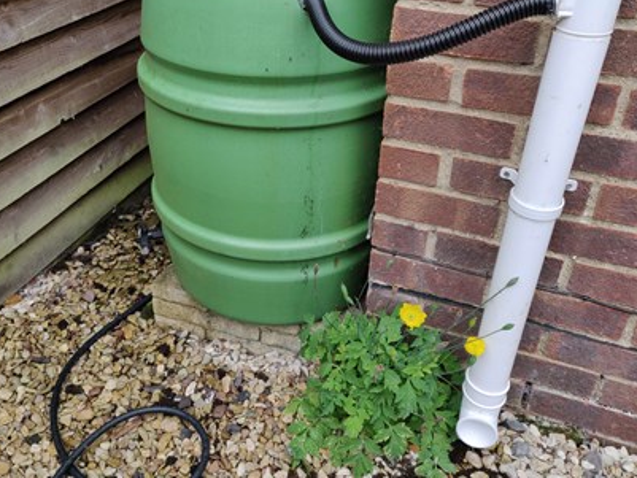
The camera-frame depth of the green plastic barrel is 1.4 m.
